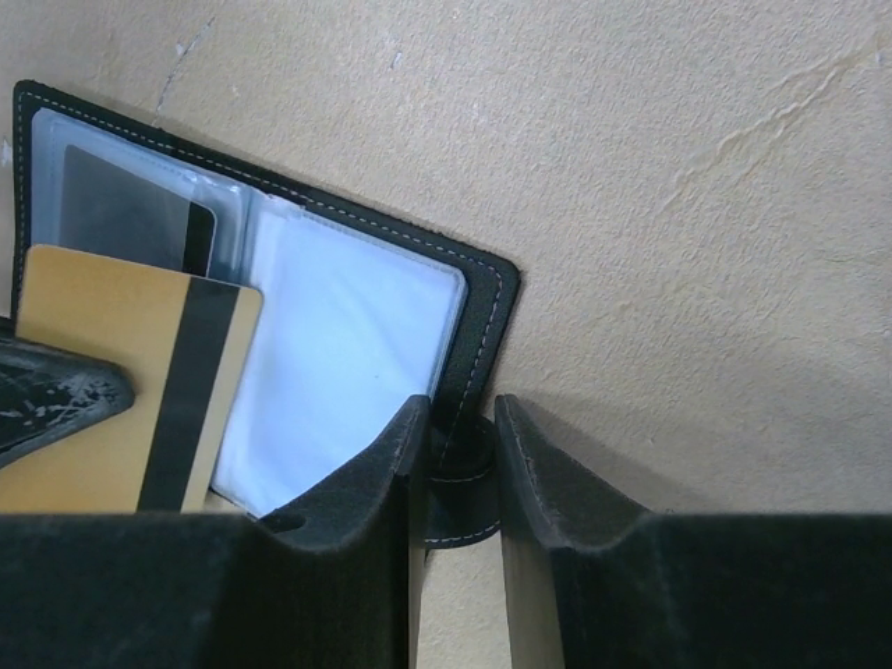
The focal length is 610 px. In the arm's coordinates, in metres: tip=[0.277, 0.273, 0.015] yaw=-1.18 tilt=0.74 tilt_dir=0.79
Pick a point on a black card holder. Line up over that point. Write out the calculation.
Black card holder: pixel (463, 494)
Where the gripper would land: (463, 405)
Gap right in the image ~ 0.000 m
Gap up in the image ~ -0.024 m
Image right, in the arm's axes = (cos(yaw), sin(yaw)) = (cos(-1.18), sin(-1.18)) = (0.381, -0.925)
Image up, in the arm's axes = (-sin(yaw), cos(yaw)) = (0.925, 0.381)
Move = gap right * image right + gap up * image up = 0.000 * (0.381, -0.925) + (-0.024) * (0.925, 0.381) = (-0.022, -0.009) m
New position = tip + move = (0.277, 0.273) + (-0.022, -0.009) = (0.255, 0.264) m
Length of the move = sqrt((-0.022)**2 + (-0.009)**2) = 0.024 m
Lined up to begin with (within 0.02 m)? 0.024 >= 0.02, so no
